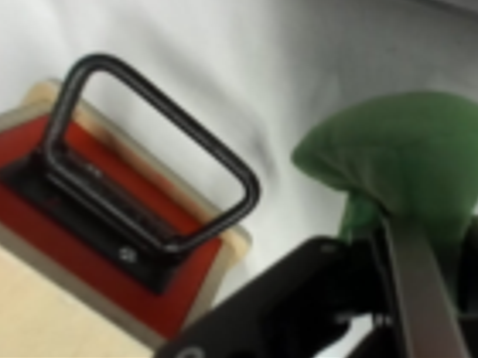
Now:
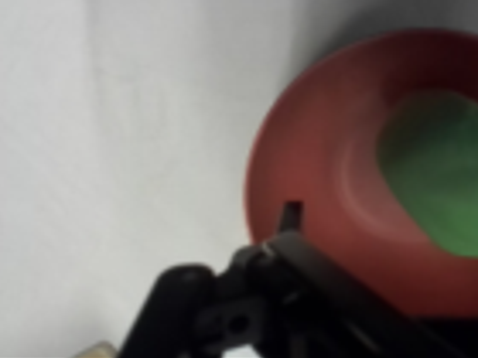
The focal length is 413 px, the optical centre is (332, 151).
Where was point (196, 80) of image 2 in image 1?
out of view
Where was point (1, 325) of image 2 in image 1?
out of view
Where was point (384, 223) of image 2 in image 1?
out of view
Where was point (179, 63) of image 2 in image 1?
out of view
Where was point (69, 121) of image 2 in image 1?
out of view
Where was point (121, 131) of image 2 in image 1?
out of view
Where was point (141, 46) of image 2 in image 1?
out of view
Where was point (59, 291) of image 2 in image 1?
out of view
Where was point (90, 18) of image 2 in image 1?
out of view
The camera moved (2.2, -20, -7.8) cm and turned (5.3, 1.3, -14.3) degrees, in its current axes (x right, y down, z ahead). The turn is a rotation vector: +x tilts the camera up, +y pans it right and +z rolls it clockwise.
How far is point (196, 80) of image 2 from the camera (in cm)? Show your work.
Match in image 1: out of view, so can't triangulate
Depth ≈ 25.7 cm
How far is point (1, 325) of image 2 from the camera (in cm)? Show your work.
Match in image 1: out of view, so can't triangulate
Depth ≈ 31.2 cm
